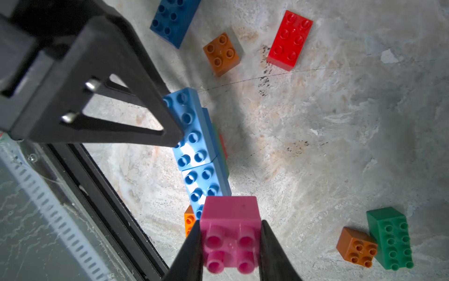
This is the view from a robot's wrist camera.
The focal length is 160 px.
[request] Do you know how wide the orange-brown square brick @ (223, 57) is, in millimetres?
[reply] roughly 31mm
[request] How wide is the pink brick @ (229, 221), so I know how far to open the claw, in millimetres?
[reply] roughly 29mm
[request] Range to the orange-brown square brick @ (223, 57), in millimetres?
[reply] roughly 183mm
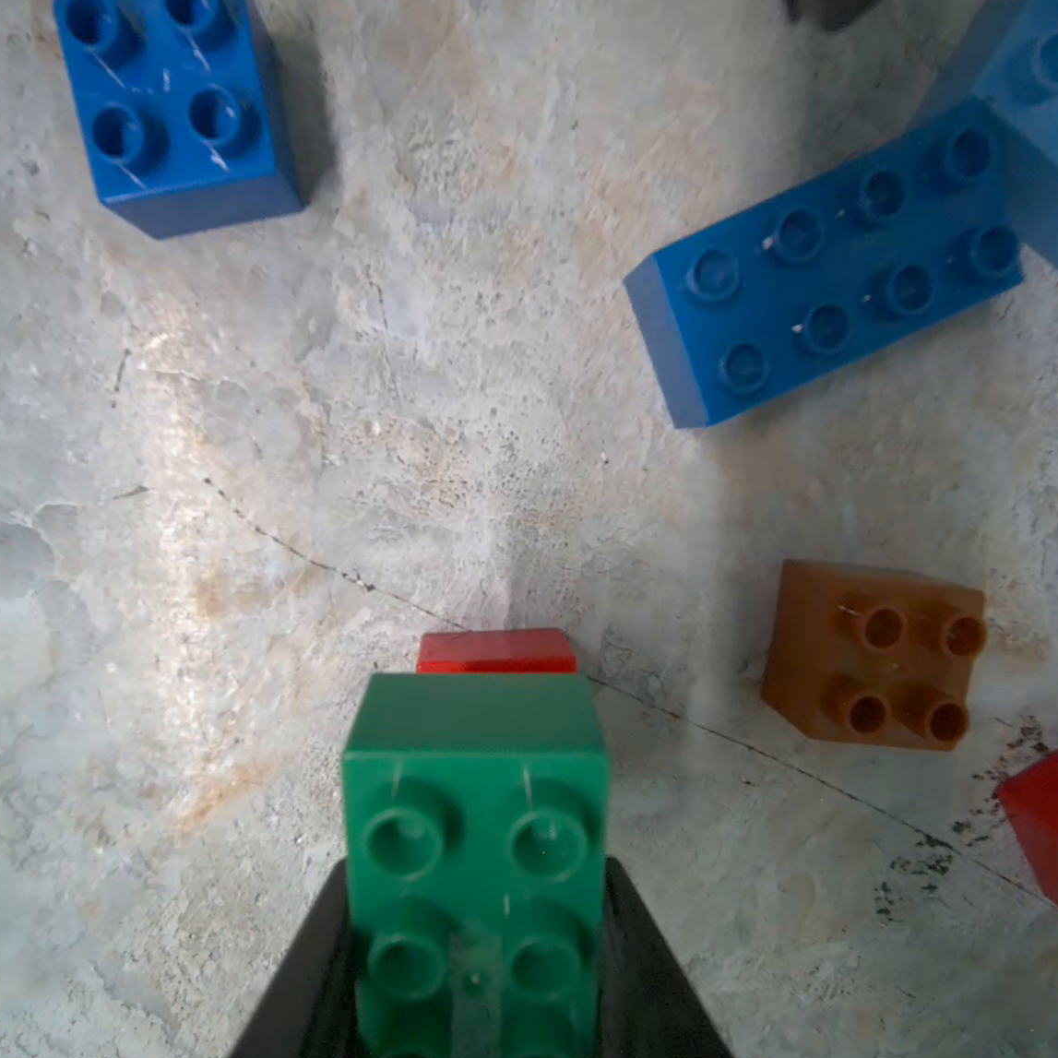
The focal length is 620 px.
[request] Do you know how wide the blue square @ (792, 289) is, in millimetres?
[reply] roughly 32mm
[request] Range to the blue square @ (792, 289), in millimetres?
[reply] roughly 114mm
